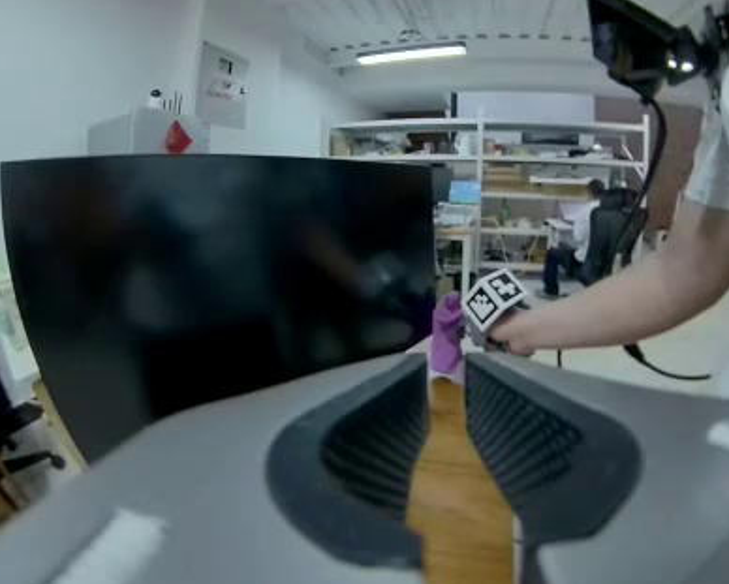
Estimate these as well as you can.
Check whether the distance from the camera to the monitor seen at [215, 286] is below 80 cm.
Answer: Yes
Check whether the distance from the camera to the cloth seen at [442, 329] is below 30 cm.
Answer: No
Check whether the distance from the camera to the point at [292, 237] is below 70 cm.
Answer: Yes
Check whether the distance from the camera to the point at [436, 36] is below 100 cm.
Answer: No
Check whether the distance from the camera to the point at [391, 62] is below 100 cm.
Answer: No
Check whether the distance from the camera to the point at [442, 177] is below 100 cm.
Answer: No
